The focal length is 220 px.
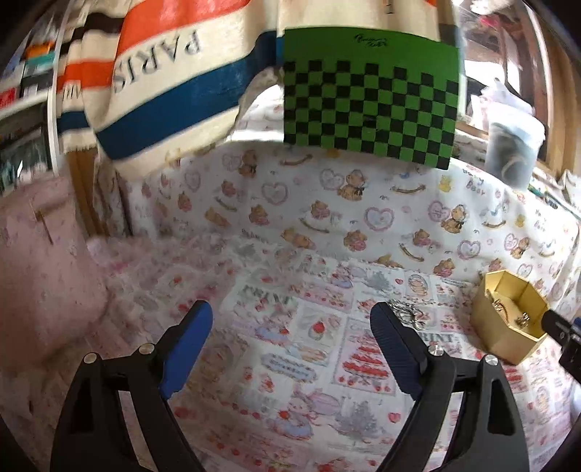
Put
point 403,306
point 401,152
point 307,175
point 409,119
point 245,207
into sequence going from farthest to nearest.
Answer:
1. point 245,207
2. point 307,175
3. point 403,306
4. point 401,152
5. point 409,119

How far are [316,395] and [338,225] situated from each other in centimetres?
19.4

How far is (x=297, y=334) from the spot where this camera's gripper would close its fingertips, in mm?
71

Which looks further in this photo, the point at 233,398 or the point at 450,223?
the point at 450,223

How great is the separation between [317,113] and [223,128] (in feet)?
0.43

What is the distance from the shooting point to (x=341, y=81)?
0.531ft

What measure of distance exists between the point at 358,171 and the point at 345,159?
18mm

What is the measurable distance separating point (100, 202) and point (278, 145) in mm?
507

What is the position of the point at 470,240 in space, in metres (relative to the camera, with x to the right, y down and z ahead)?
(0.226, -0.002, 0.210)

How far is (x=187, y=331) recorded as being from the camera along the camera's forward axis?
0.264ft

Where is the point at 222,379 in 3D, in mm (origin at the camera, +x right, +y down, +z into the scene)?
(-51, 105, 143)

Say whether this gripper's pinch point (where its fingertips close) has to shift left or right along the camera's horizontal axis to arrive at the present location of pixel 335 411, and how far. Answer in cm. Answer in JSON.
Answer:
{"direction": "right", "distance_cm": 3.3}

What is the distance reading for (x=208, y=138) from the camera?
0.26m

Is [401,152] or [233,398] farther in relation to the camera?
[401,152]

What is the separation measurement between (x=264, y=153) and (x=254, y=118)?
5.29 inches

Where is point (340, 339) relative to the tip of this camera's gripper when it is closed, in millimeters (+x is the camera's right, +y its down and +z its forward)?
(45, 50, 50)

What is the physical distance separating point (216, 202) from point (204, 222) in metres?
0.05

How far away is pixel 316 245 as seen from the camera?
11.62 inches

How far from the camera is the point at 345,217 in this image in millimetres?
261

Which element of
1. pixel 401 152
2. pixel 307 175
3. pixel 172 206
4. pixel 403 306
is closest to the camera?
pixel 401 152

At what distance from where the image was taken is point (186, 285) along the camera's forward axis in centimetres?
23.7

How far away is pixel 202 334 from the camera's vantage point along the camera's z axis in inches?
3.68

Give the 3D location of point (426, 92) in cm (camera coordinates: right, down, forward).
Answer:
(12.4, -13.6, 13.8)

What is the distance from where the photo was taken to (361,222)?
258 millimetres

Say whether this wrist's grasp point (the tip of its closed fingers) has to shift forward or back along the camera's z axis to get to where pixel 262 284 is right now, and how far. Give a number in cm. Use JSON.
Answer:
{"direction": "forward", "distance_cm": 10.6}

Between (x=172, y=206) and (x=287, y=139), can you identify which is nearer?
(x=287, y=139)

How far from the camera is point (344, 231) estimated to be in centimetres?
27.1
